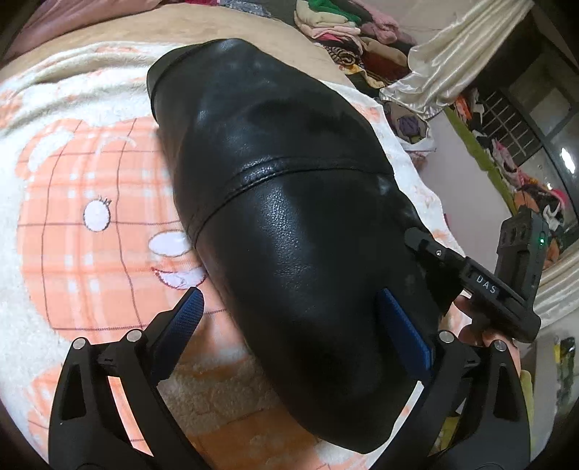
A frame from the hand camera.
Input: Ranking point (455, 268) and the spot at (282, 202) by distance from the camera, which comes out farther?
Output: Point (455, 268)
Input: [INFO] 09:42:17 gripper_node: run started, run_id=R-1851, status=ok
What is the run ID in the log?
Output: R-1851
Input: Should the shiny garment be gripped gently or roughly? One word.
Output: Gently
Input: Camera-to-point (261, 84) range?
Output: 110 mm
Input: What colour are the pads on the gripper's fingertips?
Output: Blue
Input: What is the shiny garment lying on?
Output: It is lying on a white and orange patterned fabric on what looks like a bed.
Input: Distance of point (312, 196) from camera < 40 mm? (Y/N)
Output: N
